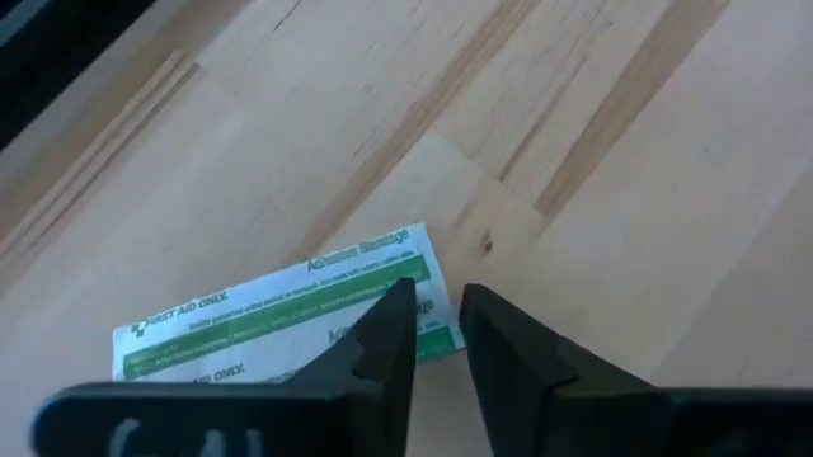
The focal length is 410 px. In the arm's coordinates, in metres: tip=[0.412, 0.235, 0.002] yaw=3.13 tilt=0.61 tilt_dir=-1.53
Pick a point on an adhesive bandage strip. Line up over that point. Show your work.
Adhesive bandage strip: pixel (281, 316)
Going straight down, the gripper lands at: (447, 303)
Offset right in the picture ≈ -0.036 m
Offset up in the picture ≈ -0.004 m
Picture right, in the arm's axes = (cos(yaw), sin(yaw)) = (cos(3.13), sin(3.13)) = (-1.000, 0.012)
Picture up, in the arm's axes = (-sin(yaw), cos(yaw)) = (-0.012, -1.000)
Move = offset right × picture right + offset up × picture up = -0.036 × (-1.000, 0.012) + (-0.004) × (-0.012, -1.000) = (0.036, 0.004) m
Goal = tip + move = (0.412, 0.235) + (0.036, 0.004) = (0.448, 0.239) m
Length of the move = √(0.036² + 0.004²) = 0.036 m
Lined up to begin with (within 0.02 m)? 0.036 ≥ 0.02, so no
